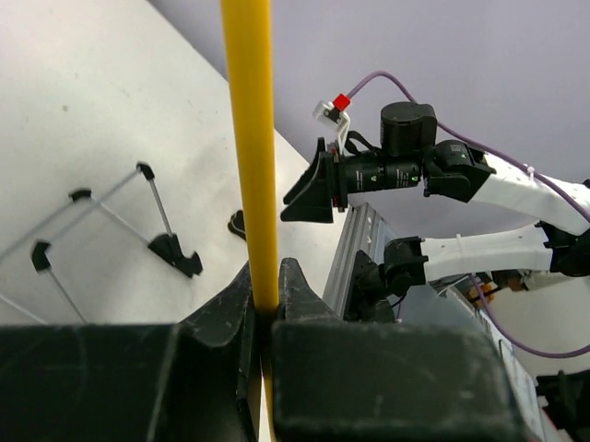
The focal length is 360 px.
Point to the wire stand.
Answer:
(171, 250)

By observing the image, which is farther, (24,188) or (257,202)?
(24,188)

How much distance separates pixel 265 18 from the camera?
50 millimetres

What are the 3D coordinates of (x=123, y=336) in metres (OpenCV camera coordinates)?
(-0.016, 0.011, 0.034)

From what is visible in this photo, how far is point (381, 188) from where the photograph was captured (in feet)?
1.732

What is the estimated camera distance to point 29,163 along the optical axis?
0.411 m

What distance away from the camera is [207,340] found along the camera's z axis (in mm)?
66

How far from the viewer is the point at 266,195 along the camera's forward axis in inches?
2.69

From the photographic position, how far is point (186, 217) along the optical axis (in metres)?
0.526

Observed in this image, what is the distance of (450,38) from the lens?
2.271 feet

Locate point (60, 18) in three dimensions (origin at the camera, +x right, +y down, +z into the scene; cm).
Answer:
(-35.5, -32.2, 55.9)

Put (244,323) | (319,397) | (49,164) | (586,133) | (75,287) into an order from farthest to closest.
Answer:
(586,133) > (49,164) > (75,287) > (244,323) > (319,397)

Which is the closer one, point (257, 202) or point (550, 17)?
point (257, 202)

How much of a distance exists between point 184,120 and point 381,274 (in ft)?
1.494

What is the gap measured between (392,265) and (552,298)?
2.563 meters

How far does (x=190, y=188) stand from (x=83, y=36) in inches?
11.89

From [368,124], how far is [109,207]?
0.596m

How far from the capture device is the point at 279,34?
0.766 meters
